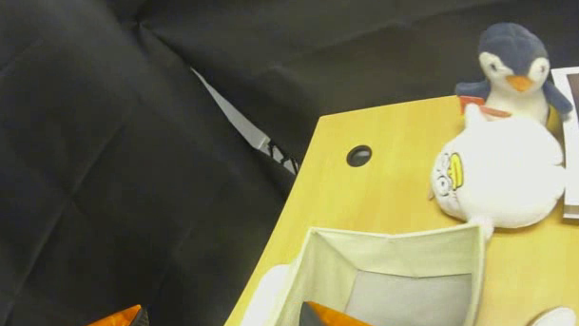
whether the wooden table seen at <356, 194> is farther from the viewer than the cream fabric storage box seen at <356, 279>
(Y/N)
Y
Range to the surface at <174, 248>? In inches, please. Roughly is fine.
35 inches
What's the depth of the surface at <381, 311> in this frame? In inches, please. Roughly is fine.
15 inches
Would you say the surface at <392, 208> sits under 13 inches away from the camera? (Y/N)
N
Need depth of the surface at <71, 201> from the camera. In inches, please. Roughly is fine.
27 inches
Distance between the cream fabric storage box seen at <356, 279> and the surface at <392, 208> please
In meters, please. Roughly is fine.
0.15 meters
